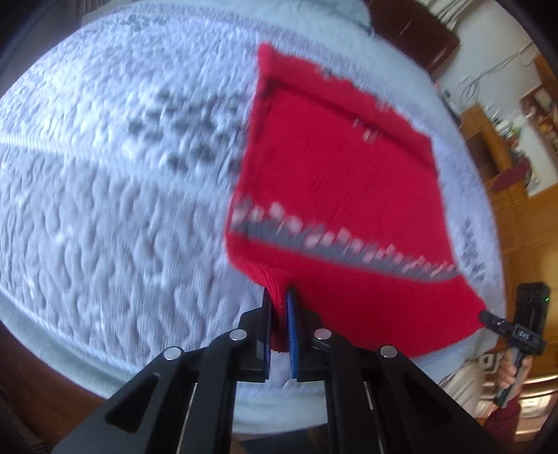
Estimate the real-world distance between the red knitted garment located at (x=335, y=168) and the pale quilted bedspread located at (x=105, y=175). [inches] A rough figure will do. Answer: approx. 10 in
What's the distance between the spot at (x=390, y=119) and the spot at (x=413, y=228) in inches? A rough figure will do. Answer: approx. 13 in
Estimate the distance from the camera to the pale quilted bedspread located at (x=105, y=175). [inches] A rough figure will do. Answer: approx. 5 in
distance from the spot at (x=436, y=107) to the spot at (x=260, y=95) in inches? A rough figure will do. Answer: approx. 46 in
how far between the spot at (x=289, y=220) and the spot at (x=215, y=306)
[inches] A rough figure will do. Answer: approx. 4 in
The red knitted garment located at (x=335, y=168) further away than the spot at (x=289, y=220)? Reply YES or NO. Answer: YES
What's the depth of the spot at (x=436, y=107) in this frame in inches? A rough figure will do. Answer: approx. 31 in
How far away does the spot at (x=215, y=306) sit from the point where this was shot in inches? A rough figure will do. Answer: approx. 6 in
